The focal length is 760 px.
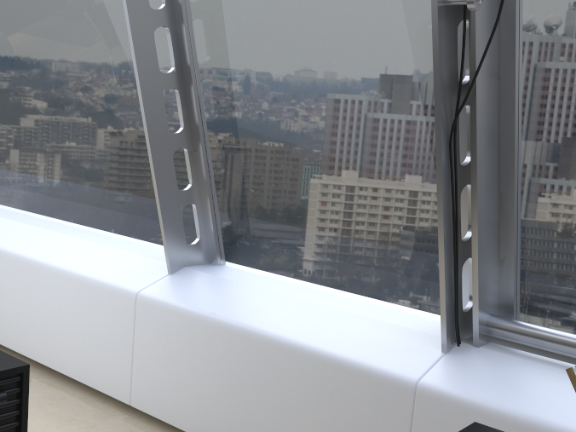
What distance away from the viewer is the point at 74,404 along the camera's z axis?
3.83 meters

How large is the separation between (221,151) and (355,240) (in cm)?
84

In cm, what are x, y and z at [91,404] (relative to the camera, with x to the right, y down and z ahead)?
(-101, 97, 385)

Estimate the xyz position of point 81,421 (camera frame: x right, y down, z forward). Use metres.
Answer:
(-1.00, 1.00, 3.63)

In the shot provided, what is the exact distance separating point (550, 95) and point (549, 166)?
0.84ft

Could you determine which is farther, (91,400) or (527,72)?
(91,400)

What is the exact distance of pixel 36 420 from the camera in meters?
3.59

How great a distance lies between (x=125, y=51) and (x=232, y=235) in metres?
1.12

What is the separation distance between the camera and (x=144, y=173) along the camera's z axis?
4.17m

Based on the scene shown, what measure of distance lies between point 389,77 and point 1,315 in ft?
9.21

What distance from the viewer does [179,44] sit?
3.63 meters

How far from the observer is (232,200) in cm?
380

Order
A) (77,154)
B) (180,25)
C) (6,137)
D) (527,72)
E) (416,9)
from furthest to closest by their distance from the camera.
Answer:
(6,137)
(77,154)
(180,25)
(416,9)
(527,72)

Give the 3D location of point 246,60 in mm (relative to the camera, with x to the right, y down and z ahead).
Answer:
(-188, -707, 3427)

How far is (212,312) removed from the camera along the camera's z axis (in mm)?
3391

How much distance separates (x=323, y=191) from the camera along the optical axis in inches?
134

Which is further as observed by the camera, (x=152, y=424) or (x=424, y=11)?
(x=152, y=424)

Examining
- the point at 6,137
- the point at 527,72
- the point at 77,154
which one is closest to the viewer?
the point at 527,72

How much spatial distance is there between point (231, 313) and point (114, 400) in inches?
40.1

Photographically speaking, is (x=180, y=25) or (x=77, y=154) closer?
(x=180, y=25)

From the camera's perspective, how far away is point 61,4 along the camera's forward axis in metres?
4.14

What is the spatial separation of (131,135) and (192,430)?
1638 millimetres

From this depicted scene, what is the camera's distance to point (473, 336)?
114 inches
